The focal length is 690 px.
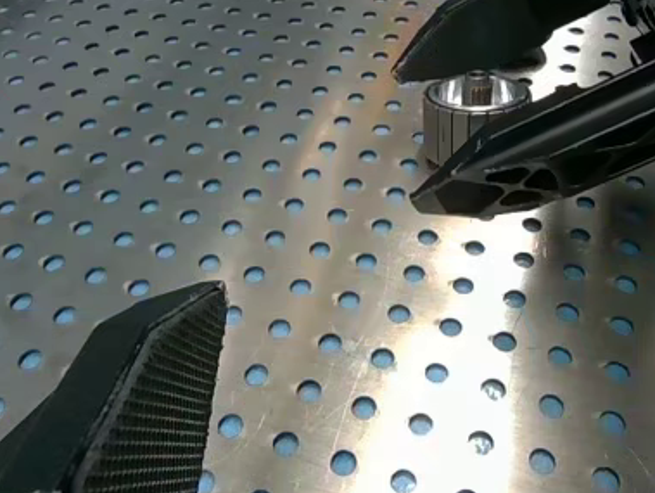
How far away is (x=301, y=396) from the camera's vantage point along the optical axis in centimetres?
19.1

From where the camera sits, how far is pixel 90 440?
0.066 metres

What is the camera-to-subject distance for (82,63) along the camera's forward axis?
29.6 centimetres

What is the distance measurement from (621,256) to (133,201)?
6.61 inches

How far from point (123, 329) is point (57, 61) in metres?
0.250

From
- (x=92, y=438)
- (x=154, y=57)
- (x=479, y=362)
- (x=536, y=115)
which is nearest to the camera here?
(x=92, y=438)

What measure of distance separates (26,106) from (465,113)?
17.9 cm

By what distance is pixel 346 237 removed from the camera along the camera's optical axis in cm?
22.7

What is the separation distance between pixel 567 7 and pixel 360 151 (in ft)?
0.298

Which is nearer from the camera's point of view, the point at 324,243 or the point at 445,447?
the point at 445,447

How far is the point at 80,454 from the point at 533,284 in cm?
17.0

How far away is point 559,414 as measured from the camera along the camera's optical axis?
0.185 metres

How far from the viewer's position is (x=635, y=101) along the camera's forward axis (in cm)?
20.7

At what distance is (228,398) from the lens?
0.192 metres

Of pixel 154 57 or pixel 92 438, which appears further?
pixel 154 57

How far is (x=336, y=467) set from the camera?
0.588ft

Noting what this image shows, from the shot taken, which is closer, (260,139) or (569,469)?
(569,469)

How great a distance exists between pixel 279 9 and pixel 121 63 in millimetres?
78

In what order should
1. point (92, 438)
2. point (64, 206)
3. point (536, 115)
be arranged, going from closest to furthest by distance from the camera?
point (92, 438) → point (536, 115) → point (64, 206)

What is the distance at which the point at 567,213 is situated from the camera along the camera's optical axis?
0.225 meters

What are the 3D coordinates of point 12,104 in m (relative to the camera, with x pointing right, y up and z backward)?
(-0.127, 0.057, -0.279)

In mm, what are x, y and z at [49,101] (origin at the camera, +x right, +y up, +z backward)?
(-113, 59, -280)

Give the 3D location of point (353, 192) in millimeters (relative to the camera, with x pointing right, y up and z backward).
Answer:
(10, 19, -240)
